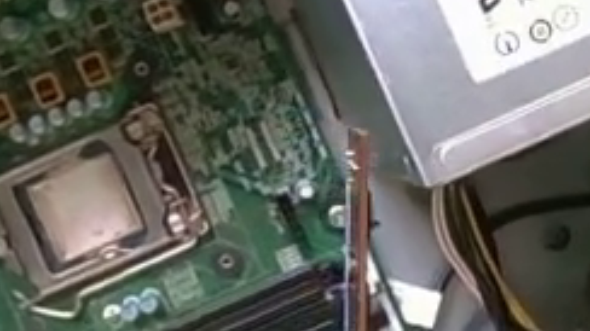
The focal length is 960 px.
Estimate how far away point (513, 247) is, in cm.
35.4
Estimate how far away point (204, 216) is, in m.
0.342
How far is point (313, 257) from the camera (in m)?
0.344
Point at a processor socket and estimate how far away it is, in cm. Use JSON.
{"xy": [97, 208], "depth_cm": 33.9}
